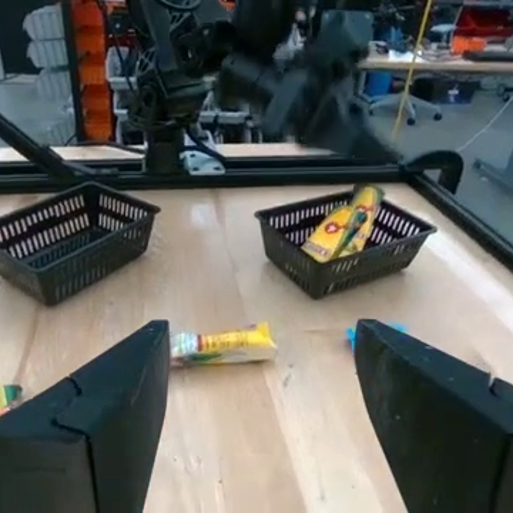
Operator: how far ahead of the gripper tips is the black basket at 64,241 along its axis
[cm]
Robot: The black basket at 64,241: 39.3 cm.
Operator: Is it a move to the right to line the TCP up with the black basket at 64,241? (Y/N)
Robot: N
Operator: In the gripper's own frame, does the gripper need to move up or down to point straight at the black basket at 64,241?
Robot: Move down.
